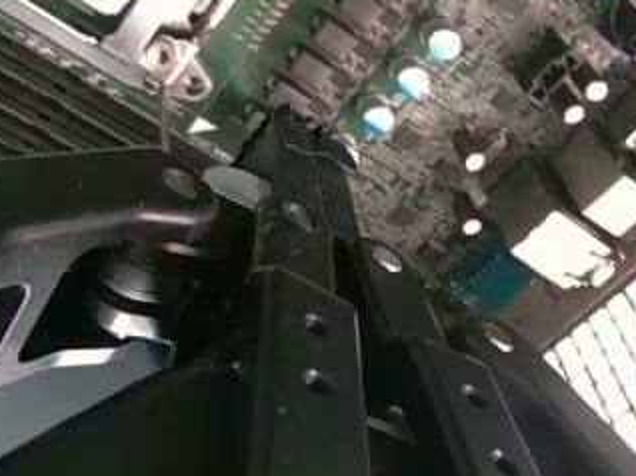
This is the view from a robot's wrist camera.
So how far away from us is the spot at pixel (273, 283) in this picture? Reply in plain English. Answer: The z-distance from the camera to the spot at pixel (273, 283) is 9.7 centimetres.
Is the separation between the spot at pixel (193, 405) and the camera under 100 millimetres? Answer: Yep
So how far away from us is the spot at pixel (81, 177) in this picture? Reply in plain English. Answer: From the viewpoint of this photo, the spot at pixel (81, 177) is 9.7 centimetres away.
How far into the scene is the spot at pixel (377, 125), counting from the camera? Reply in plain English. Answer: Seen from the camera, the spot at pixel (377, 125) lies at a depth of 21.4 centimetres.
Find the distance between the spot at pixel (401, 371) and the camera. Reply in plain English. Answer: In this image, the depth of the spot at pixel (401, 371) is roughly 9.9 centimetres.
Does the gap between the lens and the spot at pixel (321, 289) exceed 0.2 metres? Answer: Nope
